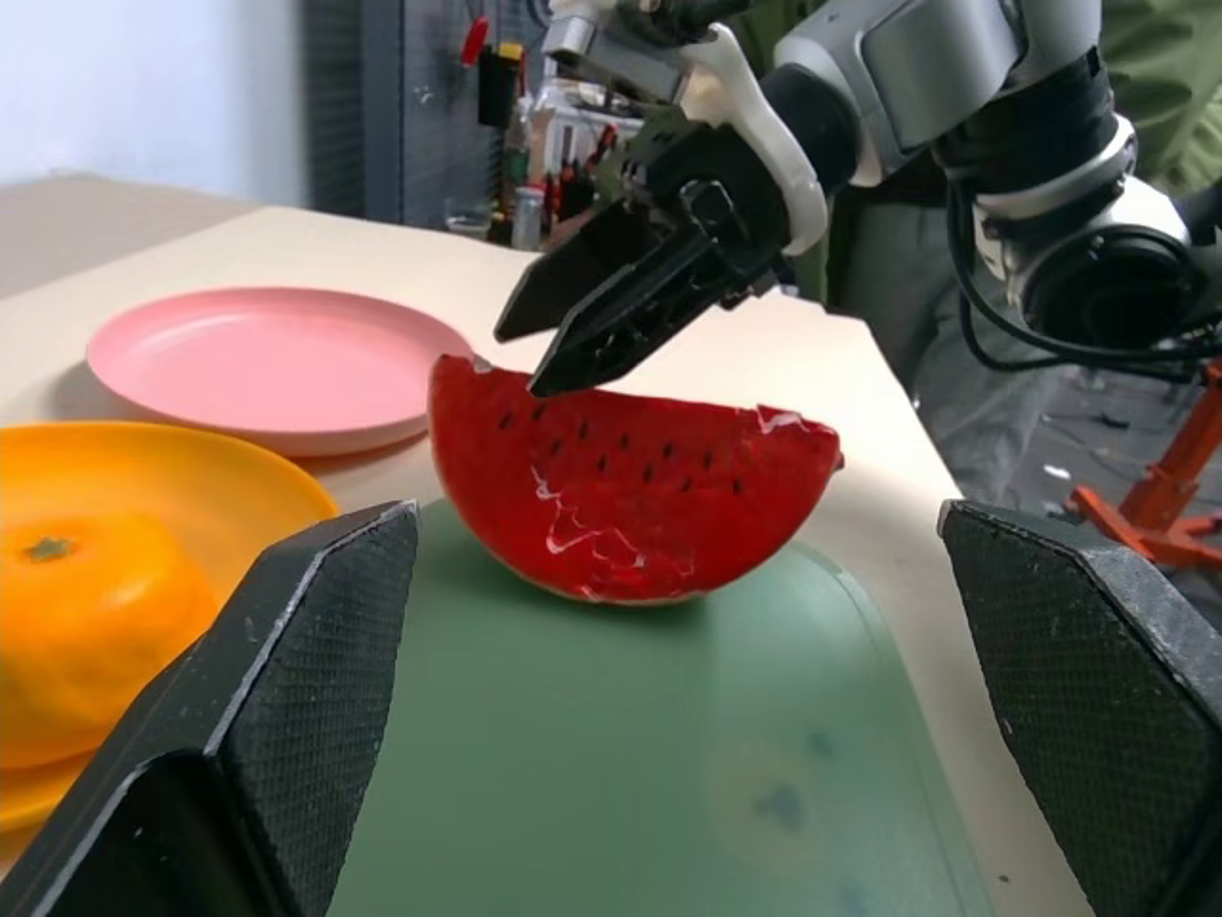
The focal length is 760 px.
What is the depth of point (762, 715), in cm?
25.3
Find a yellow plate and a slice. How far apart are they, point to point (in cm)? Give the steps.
Yellow plate: pixel (226, 495), depth ≈ 30.3 cm
Slice: pixel (617, 497), depth ≈ 27.8 cm
Gap across the image ≈ 15.8 cm
Depth gap = 30.3 - 27.8 = 2.5 cm
Straight-line distance = √(gap across the image² + depth gap²) = √(15.8² + 2.5²) = 16.0 cm
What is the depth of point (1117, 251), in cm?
29.1
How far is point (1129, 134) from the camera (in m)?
0.29
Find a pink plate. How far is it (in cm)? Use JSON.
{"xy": [308, 373], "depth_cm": 42.2}
